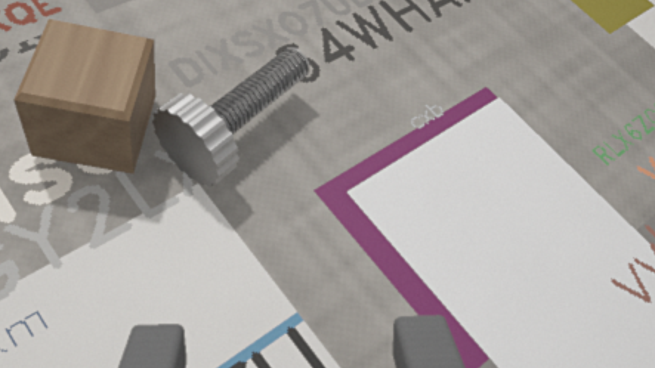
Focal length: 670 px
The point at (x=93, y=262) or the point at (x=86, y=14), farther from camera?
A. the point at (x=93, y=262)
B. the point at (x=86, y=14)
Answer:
B. the point at (x=86, y=14)
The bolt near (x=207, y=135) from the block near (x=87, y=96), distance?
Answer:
2.9 centimetres
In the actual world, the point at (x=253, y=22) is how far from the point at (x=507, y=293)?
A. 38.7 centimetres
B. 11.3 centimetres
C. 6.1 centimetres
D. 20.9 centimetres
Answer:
B. 11.3 centimetres
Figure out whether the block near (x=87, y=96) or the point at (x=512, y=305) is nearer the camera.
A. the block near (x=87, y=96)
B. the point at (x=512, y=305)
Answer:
A. the block near (x=87, y=96)
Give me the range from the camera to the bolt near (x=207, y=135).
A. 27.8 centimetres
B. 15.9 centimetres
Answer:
B. 15.9 centimetres
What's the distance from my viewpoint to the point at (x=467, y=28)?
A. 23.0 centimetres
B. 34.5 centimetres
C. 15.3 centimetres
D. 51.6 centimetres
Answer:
A. 23.0 centimetres
